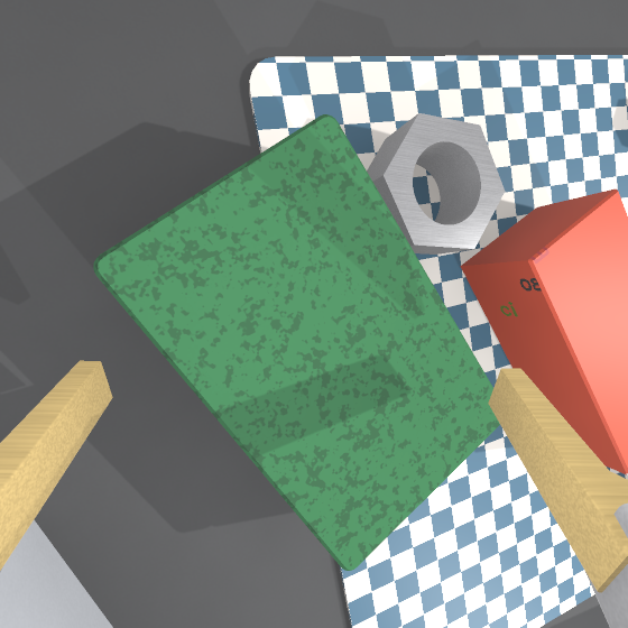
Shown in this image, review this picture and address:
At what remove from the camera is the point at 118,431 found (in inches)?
4.35

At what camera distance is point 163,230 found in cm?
8.2

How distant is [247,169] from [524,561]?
19.2cm

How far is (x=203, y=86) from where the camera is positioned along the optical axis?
0.112m

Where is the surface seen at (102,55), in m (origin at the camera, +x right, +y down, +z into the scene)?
(-0.058, -0.071, 0.103)

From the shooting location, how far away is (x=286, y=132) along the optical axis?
118mm

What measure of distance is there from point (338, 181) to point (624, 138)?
0.512 ft

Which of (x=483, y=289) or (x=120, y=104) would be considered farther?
(x=483, y=289)

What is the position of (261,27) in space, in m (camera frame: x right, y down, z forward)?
(-0.016, -0.089, 0.116)

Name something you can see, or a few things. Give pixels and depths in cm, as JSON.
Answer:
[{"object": "box", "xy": [566, 312], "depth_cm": 11.8}, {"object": "sponge", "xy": [311, 335], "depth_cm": 9.4}, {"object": "nut", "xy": [453, 177], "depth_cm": 12.8}]

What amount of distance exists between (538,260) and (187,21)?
4.96 inches

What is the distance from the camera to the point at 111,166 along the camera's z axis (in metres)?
0.106

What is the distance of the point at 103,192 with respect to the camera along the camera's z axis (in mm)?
105

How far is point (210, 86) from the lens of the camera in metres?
0.112

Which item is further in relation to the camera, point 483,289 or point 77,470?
point 483,289

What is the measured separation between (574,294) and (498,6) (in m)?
0.115

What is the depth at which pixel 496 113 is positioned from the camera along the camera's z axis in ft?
0.470

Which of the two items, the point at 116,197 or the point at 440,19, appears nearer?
the point at 116,197
